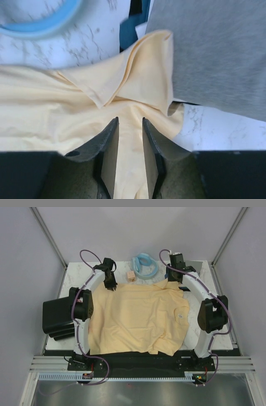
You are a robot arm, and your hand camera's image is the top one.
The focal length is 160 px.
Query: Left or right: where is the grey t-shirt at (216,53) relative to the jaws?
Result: In this image, the grey t-shirt at (216,53) sits on the gripper's right.
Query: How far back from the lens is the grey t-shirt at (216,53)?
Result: From the viewpoint of this photo, the grey t-shirt at (216,53) is 19.0 cm away.
